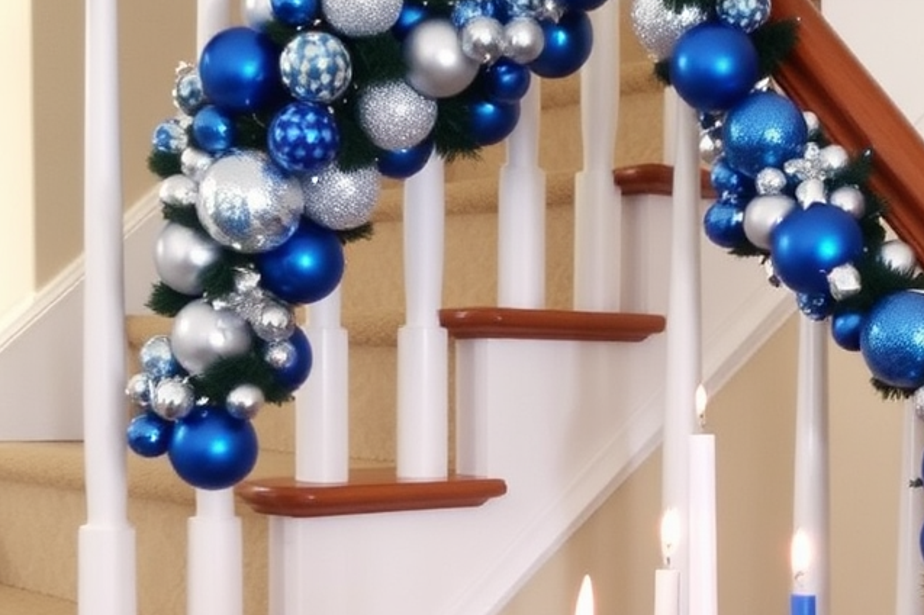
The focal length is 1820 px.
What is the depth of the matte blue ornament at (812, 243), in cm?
129.4
